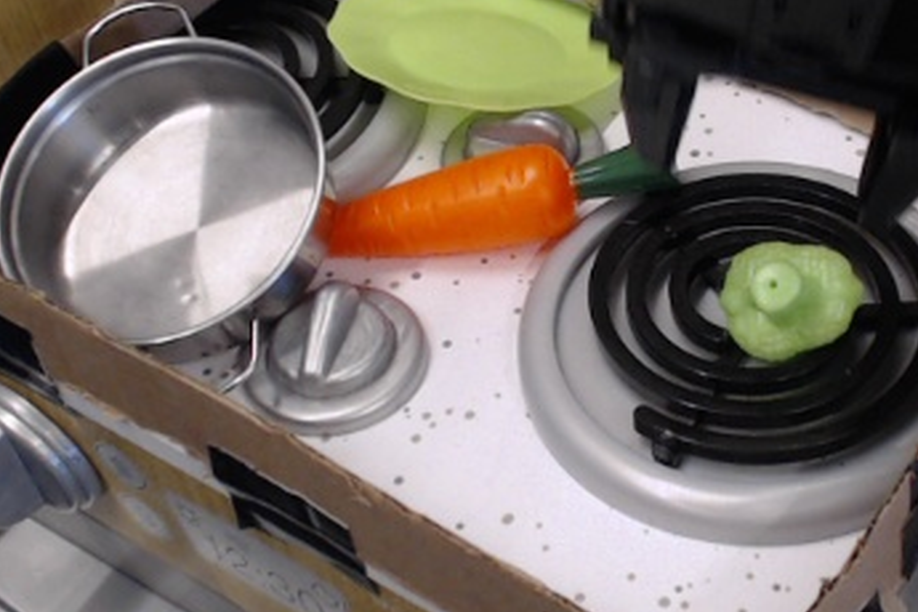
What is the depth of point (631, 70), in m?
0.375
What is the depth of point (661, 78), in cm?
37.5
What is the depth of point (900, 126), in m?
0.371
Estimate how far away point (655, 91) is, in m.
0.380
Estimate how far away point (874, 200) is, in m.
0.398
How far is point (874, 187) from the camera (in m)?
0.392
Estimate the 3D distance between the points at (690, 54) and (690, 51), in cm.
0.1
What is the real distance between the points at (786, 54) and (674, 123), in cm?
4.4
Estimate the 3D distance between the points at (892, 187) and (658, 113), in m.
0.059
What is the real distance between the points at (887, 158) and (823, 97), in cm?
2.1
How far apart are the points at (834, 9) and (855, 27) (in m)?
0.007
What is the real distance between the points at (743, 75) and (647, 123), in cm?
2.8
